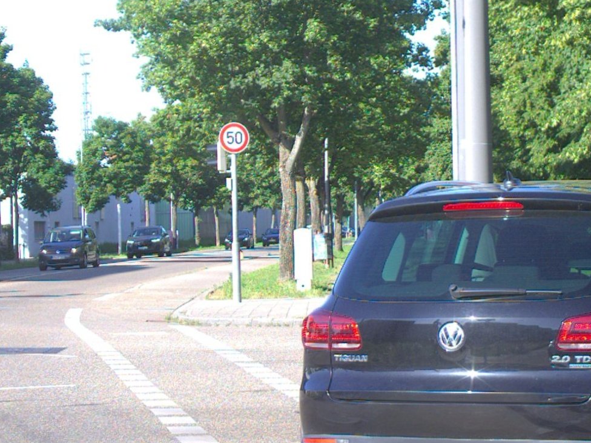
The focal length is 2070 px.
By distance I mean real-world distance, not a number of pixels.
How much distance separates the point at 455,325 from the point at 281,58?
4244cm

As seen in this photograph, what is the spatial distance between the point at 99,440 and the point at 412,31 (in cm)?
3672

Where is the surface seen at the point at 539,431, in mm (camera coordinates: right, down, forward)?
(956, 817, 8145)

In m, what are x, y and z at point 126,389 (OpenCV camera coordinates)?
(-1.49, 1.47, 18.20)

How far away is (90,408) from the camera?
53.4ft

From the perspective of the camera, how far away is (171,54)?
49.7 m

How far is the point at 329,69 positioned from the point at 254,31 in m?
2.21

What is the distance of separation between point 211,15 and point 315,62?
2699 millimetres

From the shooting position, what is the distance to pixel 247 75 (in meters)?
49.8

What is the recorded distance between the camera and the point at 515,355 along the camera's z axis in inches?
323

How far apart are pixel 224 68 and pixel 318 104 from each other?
14.6 feet

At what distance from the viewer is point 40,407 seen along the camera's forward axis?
16.4 meters

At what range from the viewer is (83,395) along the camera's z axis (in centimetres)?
1749

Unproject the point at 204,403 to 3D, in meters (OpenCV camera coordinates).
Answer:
(-0.74, 1.46, 16.76)

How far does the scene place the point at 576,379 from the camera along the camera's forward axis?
26.7 ft

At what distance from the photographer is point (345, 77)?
5121 centimetres

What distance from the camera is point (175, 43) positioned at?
48.9 meters
